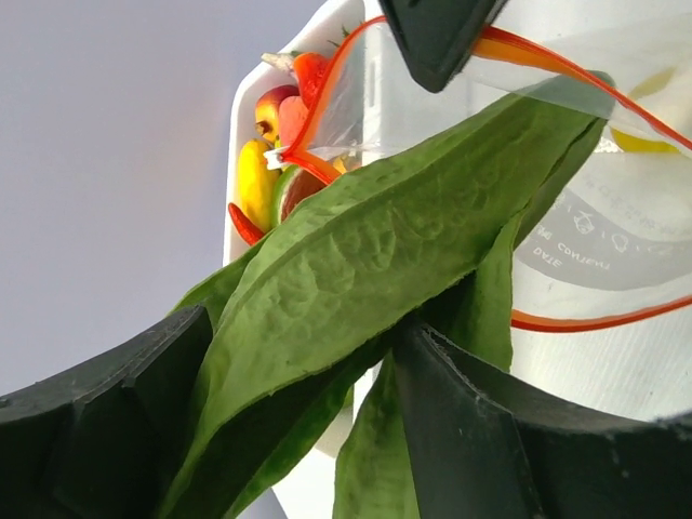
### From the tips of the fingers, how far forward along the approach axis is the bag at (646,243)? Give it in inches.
5.4 in

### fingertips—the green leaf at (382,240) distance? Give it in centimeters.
4.1 cm

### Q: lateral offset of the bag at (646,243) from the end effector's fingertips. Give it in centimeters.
right 23.6 cm

